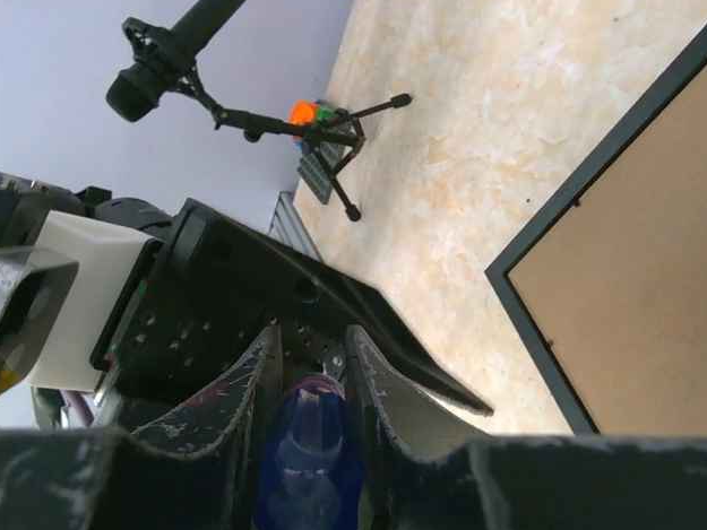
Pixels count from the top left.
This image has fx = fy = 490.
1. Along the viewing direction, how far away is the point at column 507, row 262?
40.7 cm.
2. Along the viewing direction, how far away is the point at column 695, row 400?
27.8 cm.
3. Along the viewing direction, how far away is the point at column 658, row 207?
30.6 cm.
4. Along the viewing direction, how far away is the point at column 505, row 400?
41.0 cm.
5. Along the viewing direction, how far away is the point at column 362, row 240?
64.2 cm.
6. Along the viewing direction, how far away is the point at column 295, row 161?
88.8 cm.
